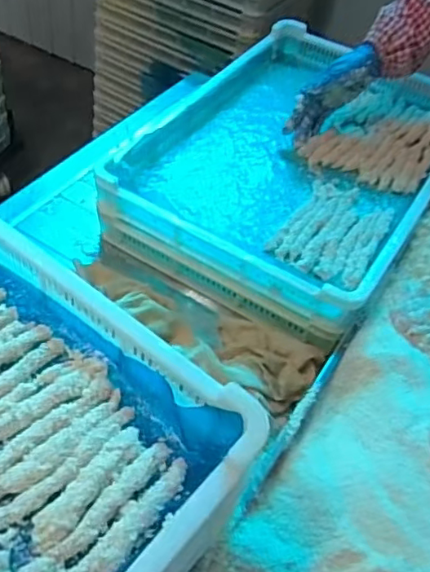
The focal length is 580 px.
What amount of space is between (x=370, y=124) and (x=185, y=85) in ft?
1.34

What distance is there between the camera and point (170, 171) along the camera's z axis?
2.886 ft

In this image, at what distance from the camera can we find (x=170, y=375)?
453 mm

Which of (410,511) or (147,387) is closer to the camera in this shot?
(147,387)

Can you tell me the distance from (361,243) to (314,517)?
391mm

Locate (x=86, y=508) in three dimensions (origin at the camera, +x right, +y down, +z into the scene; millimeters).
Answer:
(-90, 155, 393)

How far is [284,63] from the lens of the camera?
1.18 meters

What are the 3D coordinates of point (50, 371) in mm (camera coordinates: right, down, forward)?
(-135, 71, 463)

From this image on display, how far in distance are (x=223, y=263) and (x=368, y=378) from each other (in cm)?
22.6

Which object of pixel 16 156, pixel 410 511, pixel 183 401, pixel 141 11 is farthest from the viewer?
pixel 16 156

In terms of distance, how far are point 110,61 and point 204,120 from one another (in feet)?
4.24

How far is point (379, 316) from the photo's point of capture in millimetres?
728

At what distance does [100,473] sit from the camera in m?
0.41

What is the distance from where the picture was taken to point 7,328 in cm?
48.7

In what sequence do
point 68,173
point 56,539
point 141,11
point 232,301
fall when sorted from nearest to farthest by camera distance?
point 56,539 → point 232,301 → point 68,173 → point 141,11

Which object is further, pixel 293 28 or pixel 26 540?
pixel 293 28

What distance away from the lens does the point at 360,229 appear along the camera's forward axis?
2.727 ft

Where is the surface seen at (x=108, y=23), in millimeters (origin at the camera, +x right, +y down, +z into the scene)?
(-372, -904, 2029)

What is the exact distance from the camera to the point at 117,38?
2.04 meters

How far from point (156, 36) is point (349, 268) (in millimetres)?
1482

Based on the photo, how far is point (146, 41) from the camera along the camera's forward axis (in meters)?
2.00

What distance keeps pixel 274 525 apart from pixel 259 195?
48.3cm

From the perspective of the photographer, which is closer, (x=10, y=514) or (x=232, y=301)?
(x=10, y=514)
